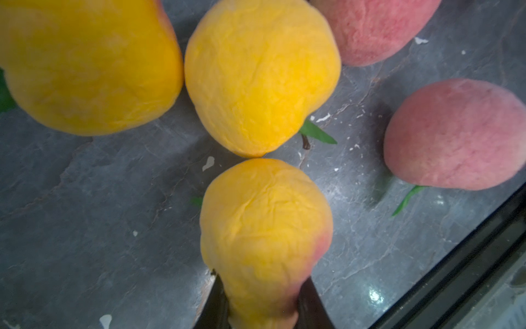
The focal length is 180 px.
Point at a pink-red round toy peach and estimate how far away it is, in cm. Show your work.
Pixel: (455, 141)
Opposite edges: (451, 188), (461, 78)
Apparent size = √((461 − 451)² + (188 − 78)²) = 110 px
Physical size ≈ 6.9 cm
Depth = focal length × physical size ÷ apparent size = 180 × 6.9 ÷ 110 = 11.3 cm
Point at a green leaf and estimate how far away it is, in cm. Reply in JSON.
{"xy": [309, 129], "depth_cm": 15.0}
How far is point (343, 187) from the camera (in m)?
0.16
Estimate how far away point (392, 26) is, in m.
0.10
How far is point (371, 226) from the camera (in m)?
0.17
